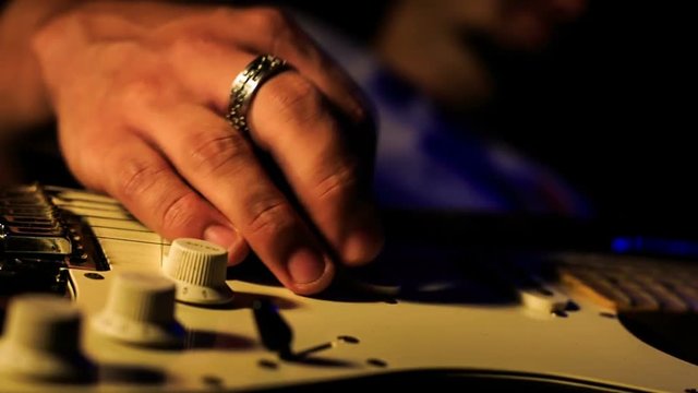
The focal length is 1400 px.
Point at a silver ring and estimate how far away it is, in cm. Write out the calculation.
Pixel: (251, 87)
Opposite edges: (230, 124), (271, 55)
Apparent span = √((271 − 230)² + (124 − 55)²) = 80 px
Actual span ≈ 2.6 cm
Distance = focal length × actual span / apparent span = 1400 × 2.6 / 80 = 45.5 cm
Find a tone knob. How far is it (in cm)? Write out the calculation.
Pixel: (141, 311)
Opposite edges: (107, 299), (183, 329)
Apparent span = √((183 − 107)² + (329 − 299)²) = 82 px
Actual span ≈ 2.1 cm
Distance = focal length × actual span / apparent span = 1400 × 2.1 / 82 = 35.9 cm
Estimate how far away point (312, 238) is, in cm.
43.3
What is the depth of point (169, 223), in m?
0.438
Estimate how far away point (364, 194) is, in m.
0.448
